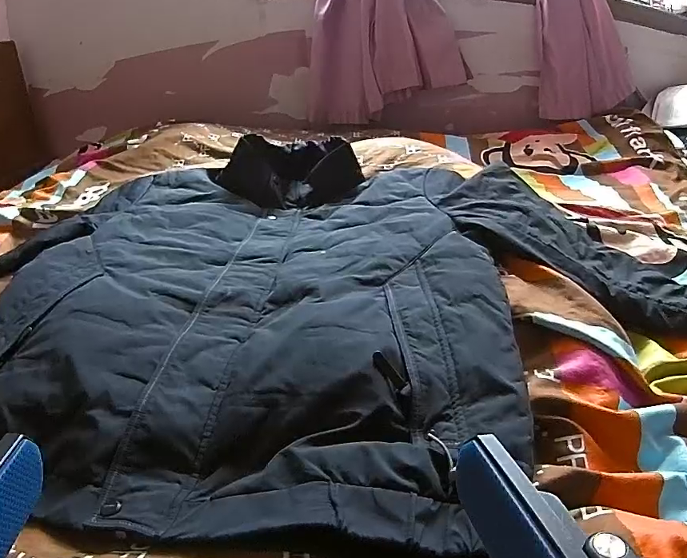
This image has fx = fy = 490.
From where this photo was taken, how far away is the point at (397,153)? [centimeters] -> Approx. 86.7 centimeters.
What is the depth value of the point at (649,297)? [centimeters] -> Approx. 46.5 centimeters.
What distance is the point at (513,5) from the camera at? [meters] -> Approx. 1.362 meters.
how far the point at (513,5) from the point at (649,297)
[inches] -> Approx. 50.6 inches.
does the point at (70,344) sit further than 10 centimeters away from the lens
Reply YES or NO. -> YES.
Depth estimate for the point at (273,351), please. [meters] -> Approx. 0.306 meters.
